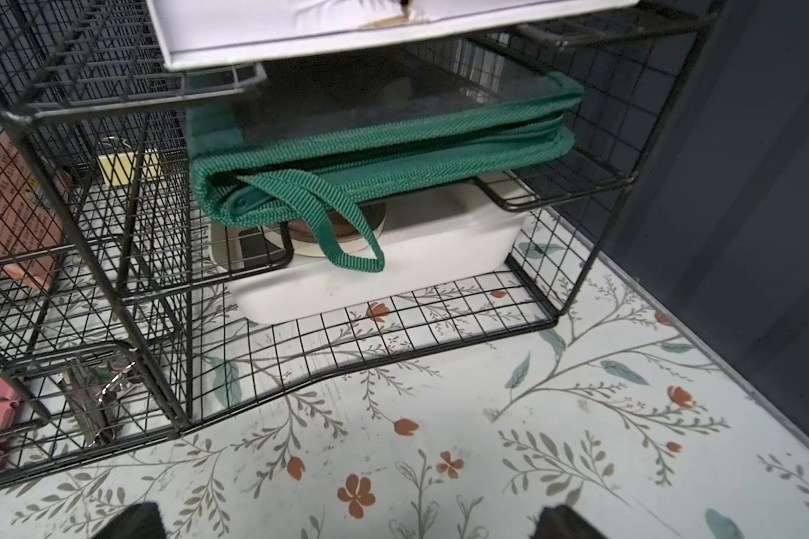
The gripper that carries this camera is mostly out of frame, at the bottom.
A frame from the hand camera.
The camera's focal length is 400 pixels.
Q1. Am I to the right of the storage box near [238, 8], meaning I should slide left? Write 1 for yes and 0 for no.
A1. 1

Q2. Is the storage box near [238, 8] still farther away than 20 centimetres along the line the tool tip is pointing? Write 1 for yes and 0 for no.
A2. 0

